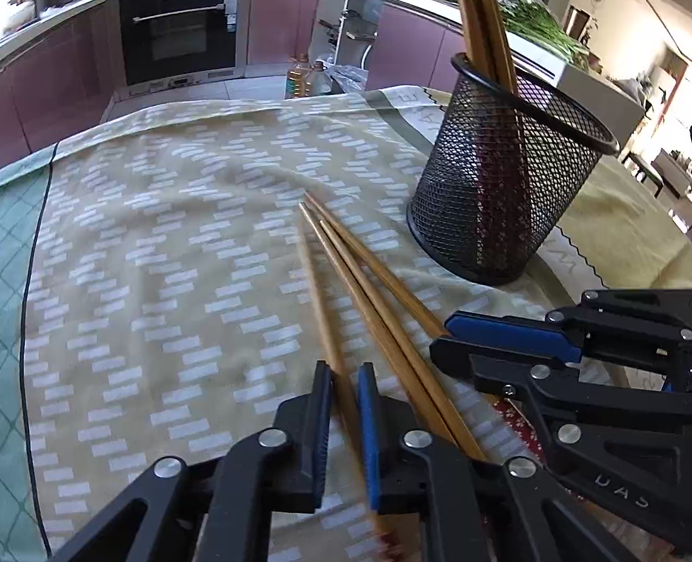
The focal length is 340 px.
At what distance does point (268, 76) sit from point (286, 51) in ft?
0.72

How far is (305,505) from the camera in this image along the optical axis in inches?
2.51

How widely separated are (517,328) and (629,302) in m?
0.06

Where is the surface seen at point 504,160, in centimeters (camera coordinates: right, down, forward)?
(6.3, -4.8, 12.0)

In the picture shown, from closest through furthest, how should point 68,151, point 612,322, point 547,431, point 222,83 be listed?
point 547,431, point 612,322, point 68,151, point 222,83

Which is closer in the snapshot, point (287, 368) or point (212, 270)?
point (287, 368)

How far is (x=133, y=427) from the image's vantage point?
0.10 m

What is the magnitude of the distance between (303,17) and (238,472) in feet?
7.78

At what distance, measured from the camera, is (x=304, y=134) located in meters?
0.22

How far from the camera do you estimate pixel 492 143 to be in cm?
11.9

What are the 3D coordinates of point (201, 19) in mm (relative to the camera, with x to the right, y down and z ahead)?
(-860, -1576, 1449)

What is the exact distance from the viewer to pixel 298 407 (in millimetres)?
94

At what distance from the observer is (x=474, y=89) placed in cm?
11.2

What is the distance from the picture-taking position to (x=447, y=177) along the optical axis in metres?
0.15

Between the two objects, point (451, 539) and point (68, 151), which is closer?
point (451, 539)

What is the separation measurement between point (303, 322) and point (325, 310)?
1.1cm

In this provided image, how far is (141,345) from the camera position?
0.382 ft

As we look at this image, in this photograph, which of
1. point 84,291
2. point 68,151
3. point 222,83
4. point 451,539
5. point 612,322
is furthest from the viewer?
point 222,83

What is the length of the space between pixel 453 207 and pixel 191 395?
13.7 centimetres

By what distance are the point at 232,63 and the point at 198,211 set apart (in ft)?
7.35

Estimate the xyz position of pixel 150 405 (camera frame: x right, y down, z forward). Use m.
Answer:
(-0.071, 0.045, 0.104)

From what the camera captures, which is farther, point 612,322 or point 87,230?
point 87,230

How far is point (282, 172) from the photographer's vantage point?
188mm
